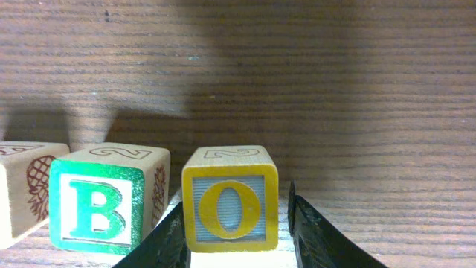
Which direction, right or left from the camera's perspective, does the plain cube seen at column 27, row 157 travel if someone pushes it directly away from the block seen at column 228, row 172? left
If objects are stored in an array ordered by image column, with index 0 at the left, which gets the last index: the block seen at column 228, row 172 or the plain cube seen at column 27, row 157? the block
